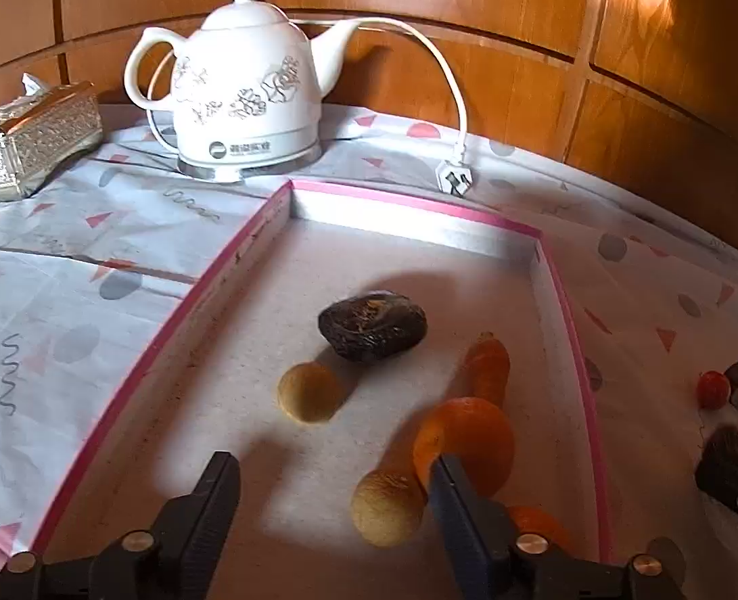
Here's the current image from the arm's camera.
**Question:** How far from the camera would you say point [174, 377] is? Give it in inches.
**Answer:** The camera is 6.8 in from point [174, 377].

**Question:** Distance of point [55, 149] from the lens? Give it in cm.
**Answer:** Approximately 37.0 cm.

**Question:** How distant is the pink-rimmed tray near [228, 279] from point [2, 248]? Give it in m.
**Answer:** Approximately 0.256 m.

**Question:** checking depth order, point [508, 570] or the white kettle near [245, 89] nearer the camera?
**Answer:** Point [508, 570] is closer.

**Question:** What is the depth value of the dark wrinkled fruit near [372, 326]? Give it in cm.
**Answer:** The camera is 18.2 cm from the dark wrinkled fruit near [372, 326].

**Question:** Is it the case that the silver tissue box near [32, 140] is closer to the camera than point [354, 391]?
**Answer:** no

